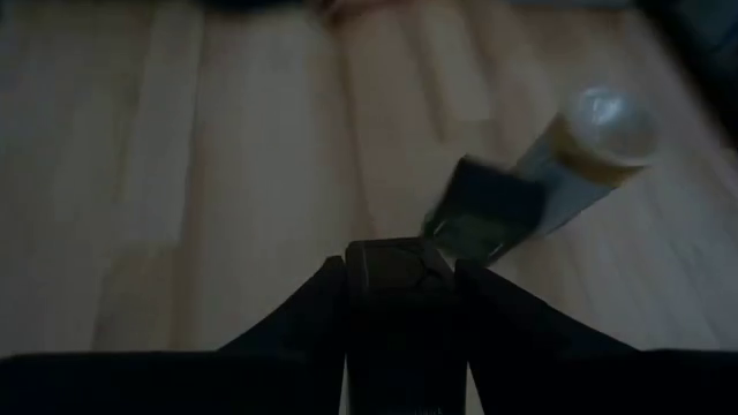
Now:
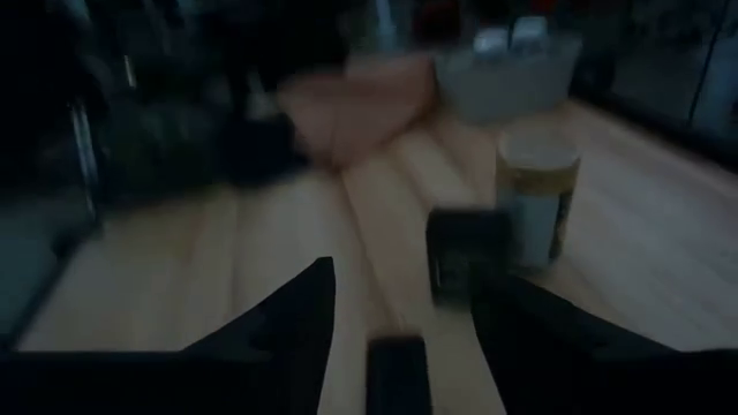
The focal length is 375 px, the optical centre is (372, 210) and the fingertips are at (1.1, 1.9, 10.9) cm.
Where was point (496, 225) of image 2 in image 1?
[529, 199]
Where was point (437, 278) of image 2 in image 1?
[437, 227]
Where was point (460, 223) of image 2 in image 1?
[491, 183]
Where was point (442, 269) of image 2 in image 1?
[448, 224]
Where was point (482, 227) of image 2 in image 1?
[513, 197]
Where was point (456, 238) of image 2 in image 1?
[481, 200]
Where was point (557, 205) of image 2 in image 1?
[596, 194]
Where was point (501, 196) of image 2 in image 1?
[536, 155]
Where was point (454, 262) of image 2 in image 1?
[466, 223]
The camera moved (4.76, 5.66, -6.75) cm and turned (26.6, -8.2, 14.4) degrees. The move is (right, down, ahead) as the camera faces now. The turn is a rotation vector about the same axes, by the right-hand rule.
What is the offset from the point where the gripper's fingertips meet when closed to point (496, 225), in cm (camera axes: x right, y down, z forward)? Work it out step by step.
In image 1: (529, 199)
Lens distortion: small
Corrected for the turn = (529, 199) rotated by (-26.6, 8.2, -14.4) degrees = (627, 334)
Shift in x = 627 - 496 = 131 px
Pixels from centre = 627 - 372 = 255 px
Depth = (focal length * move right - pixels from centre * move ahead) / shift = (375 * 4.76 - 255 * (-6.75)) / 131 = (1785 - (-1721.25)) / 131 = 3506.25 / 131 = 26.8 cm
Right of the camera = (x - centre x) * depth / focal length = (496 - 372) * 26.8 / 375 = 8.9 cm
Down from the camera = (y - centre y) * depth / focal length = (225 - 210) * 26.8 / 375 = 1.1 cm
Offset = (right, down, depth) - fingertips = (8.9, 1.1, 26.8) - (1.1, 1.9, 10.9) = (7.8, -0.8, 15.9) cm
Between the fingers? no
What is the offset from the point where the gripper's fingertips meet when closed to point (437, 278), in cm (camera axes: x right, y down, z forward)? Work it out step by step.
In image 1: (437, 227)
Lens distortion: small
Corrected for the turn = (437, 227) rotated by (-26.6, 8.2, -14.4) degrees = (535, 393)
Shift in y = 393 - 278 = 115 px
Pixels from centre = 393 - 210 = 183 px
Depth = (focal length * move down - pixels from centre * move ahead) / shift = (375 * 5.66 - 183 * (-6.75)) / 115 = (2122.5 - (-1235.25)) / 115 = 3357.75 / 115 = 29.2 cm
Right of the camera = (x - centre x) * depth / focal length = (437 - 372) * 29.2 / 375 = 5.1 cm
Down from the camera = (y - centre y) * depth / focal length = (278 - 210) * 29.2 / 375 = 5.3 cm
Offset = (right, down, depth) - fingertips = (5.1, 5.3, 29.2) - (1.1, 1.9, 10.9) = (4.0, 3.4, 18.3) cm
Between the fingers? no
